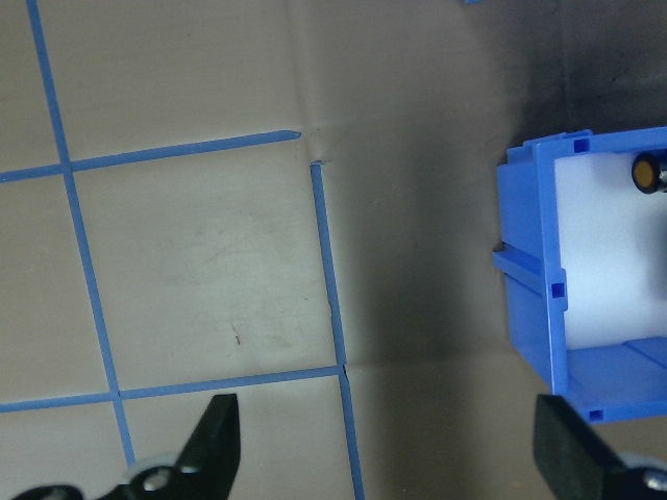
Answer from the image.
Operator: I want to know how far the surface at (375,234) is from the surface at (551,382). (Unit: inches) Use a full sentence.
Robot: A string stretched from the surface at (375,234) to the surface at (551,382) would measure 7.8 in.
Operator: Checking: how far is the surface at (136,30) from my camera right now? (Unit: inches) Use a full sentence.
Robot: The photo places the surface at (136,30) at a depth of 17.5 in.
Operator: depth from camera for the surface at (221,148)
(Unit: inches) Use a full sentence.
Robot: Along the camera's viewing axis, the surface at (221,148) is 18.1 in out.
Operator: Where along the depth axis is the surface at (154,307), counting from the camera? (Unit: inches) Use a full sentence.
Robot: The camera's distance to the surface at (154,307) comes out to 19.2 in.
